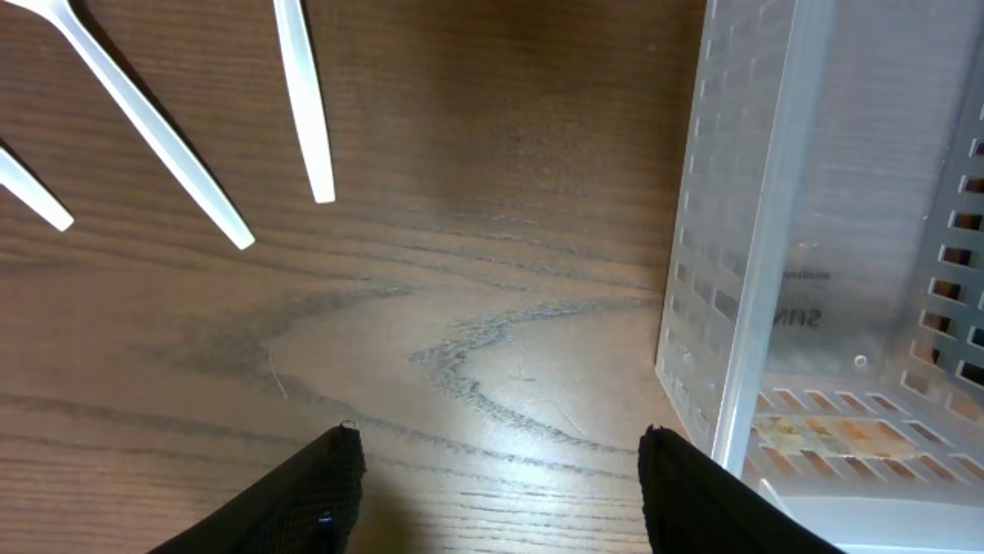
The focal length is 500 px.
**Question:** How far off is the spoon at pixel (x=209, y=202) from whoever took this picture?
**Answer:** The spoon at pixel (x=209, y=202) sits about 19.9 centimeters away.

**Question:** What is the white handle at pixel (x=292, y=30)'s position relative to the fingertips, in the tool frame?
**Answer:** 7.5 centimeters to the left, 7.4 centimeters up and 13.4 centimeters forward to get there.

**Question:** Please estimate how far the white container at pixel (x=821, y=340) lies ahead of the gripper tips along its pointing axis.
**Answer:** Close to 11.2 centimeters.

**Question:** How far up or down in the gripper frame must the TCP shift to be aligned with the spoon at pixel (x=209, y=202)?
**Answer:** Just 1.2 centimeters up.

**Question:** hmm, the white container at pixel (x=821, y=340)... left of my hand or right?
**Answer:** Right!

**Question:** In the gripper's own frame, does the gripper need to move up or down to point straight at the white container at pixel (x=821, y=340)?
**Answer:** For pointing at the white container at pixel (x=821, y=340), the required vertical shift in the gripper's own frame is down.

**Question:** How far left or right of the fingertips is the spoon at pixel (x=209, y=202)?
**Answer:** Should be 11.4 centimeters to the left.

